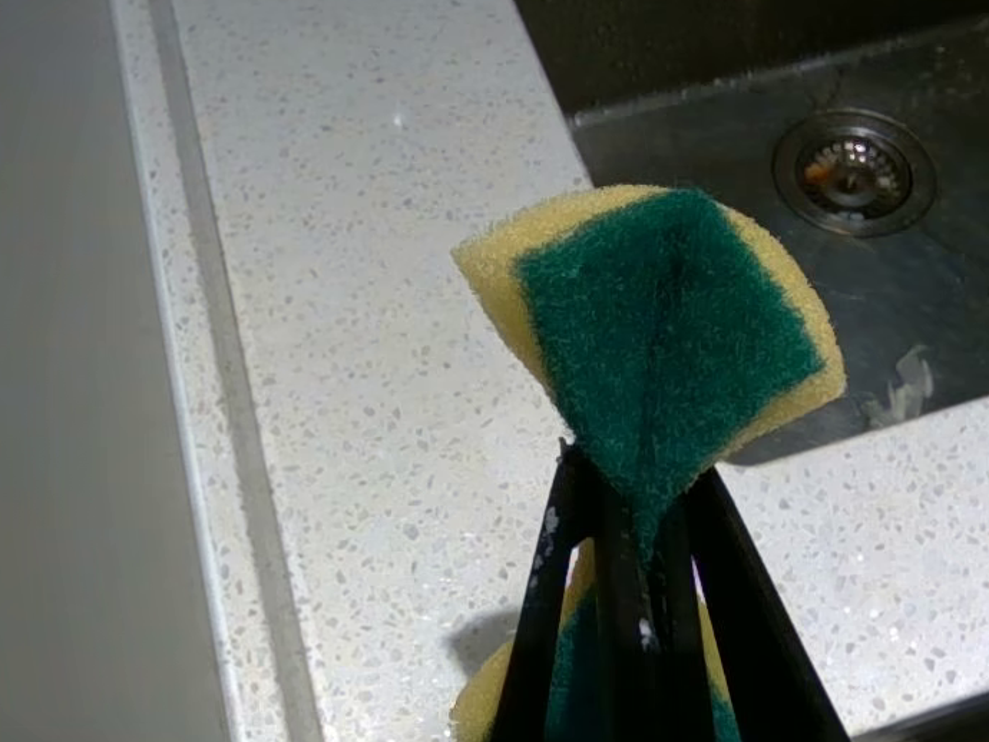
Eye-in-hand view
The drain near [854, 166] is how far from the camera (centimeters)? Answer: It's roughly 65.5 centimeters from the lens.
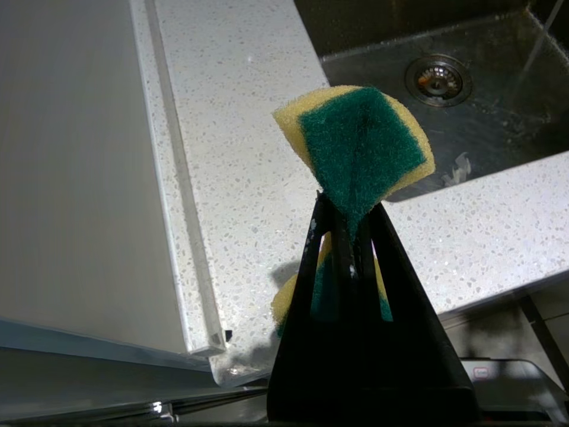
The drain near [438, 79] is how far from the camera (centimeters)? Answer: It's roughly 65.5 centimeters from the lens.
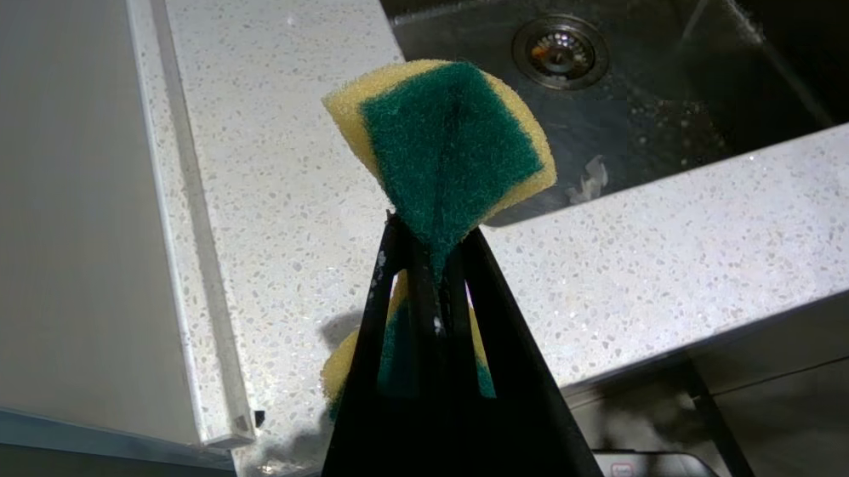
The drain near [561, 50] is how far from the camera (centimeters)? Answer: It's roughly 65.4 centimeters from the lens.
